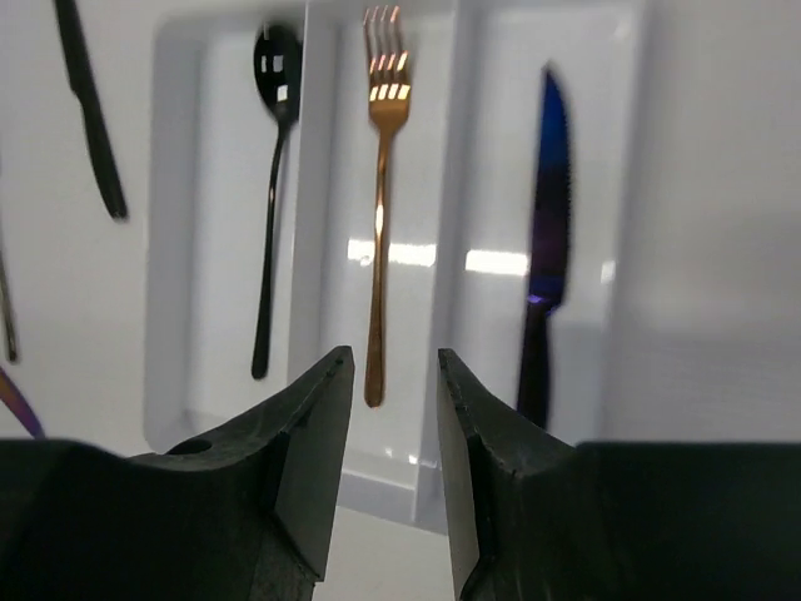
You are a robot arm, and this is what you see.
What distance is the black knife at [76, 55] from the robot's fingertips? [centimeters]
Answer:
about 39.2 centimeters
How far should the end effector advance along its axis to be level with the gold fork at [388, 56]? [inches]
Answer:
about 7.7 inches
